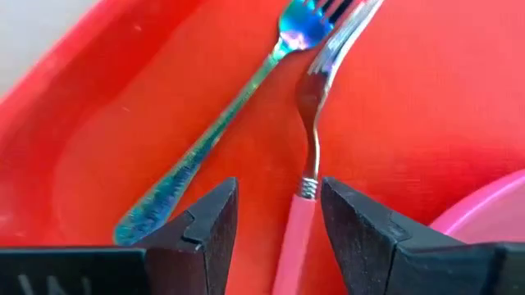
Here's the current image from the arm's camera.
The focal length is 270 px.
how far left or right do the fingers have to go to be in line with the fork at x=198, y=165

4.0 cm left

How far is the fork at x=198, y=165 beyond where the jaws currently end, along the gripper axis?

1.9 cm

